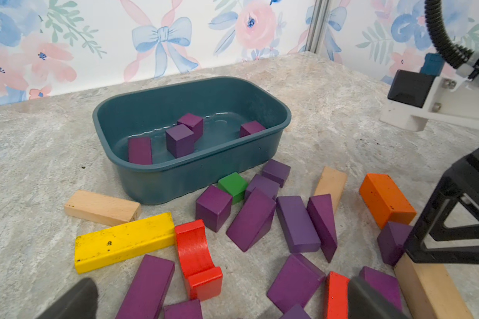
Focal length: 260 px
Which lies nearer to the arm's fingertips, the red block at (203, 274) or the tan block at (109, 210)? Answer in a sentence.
Of the two candidates, the red block at (203, 274) and the tan block at (109, 210), the one nearest the TCP is the red block.
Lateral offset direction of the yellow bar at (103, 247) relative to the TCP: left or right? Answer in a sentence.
To grasp the yellow bar at (103, 247), the jaws have to slide left.
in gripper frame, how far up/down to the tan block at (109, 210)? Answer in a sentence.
For the arm to point straight at the tan block at (109, 210), its up/down shift in the gripper frame is 9.5 cm down.
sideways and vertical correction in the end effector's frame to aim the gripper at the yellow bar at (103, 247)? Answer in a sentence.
To center the yellow bar at (103, 247) on the tool axis, the gripper moves 10.9 cm left and 10.2 cm down.
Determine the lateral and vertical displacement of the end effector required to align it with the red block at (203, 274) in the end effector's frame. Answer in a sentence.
In the gripper's frame, pointing the fingers straight at the red block at (203, 274) calls for a shift of 1.6 cm left and 10.0 cm down.
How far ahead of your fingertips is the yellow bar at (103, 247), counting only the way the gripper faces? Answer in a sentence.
Depth-wise, along the approach, the yellow bar at (103, 247) lies in front of the fingers by 10.8 cm.
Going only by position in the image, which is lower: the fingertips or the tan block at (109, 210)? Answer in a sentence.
The fingertips are lower in the image.
